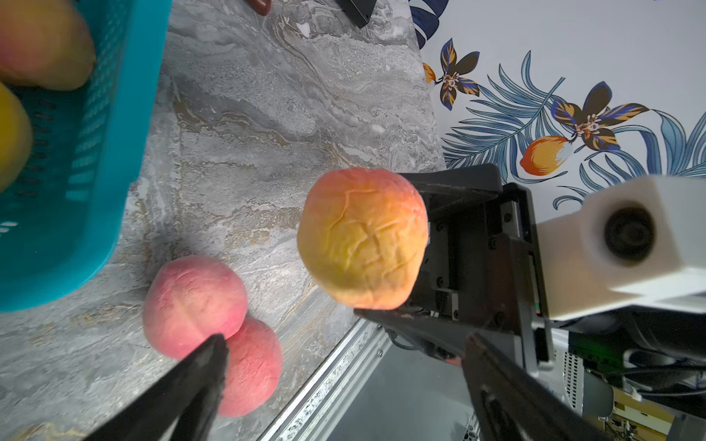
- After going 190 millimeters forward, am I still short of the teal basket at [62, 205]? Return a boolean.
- False
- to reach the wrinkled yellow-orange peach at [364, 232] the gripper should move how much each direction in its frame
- 7 millimeters to the right, then 30 millimeters up, then 32 millimeters forward.
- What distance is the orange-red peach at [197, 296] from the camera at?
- 187 millimeters.
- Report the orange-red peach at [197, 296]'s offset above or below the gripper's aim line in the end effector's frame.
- 52 millimeters down.
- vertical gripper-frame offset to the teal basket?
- 13 millimeters up.
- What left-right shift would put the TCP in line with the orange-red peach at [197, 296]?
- 114 millimeters to the left.
